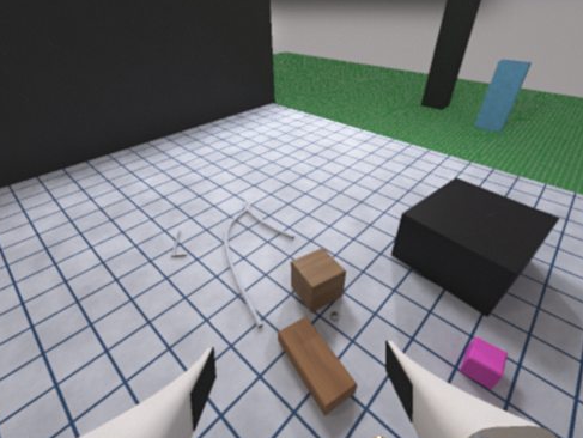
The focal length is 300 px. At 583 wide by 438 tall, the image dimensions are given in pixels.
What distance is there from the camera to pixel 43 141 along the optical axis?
0.591 m

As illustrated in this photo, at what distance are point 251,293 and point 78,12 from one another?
0.610 metres

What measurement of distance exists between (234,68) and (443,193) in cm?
67.8

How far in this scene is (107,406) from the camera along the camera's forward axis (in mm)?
271

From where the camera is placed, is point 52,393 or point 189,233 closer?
point 52,393

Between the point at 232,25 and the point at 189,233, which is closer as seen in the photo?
the point at 189,233

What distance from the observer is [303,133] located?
0.772 meters

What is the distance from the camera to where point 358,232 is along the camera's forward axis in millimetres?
455

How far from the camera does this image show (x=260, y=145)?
2.348ft

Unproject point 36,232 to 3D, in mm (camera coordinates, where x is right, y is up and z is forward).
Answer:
(-397, -22, 468)

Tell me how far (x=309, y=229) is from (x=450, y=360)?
24.9 cm

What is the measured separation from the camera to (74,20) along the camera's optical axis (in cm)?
54.9

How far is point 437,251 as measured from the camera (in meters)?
0.351

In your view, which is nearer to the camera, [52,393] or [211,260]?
[52,393]

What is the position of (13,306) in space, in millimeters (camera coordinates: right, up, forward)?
(-331, -105, 359)

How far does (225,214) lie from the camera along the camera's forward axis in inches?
19.56

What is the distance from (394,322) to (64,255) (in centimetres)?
45.5

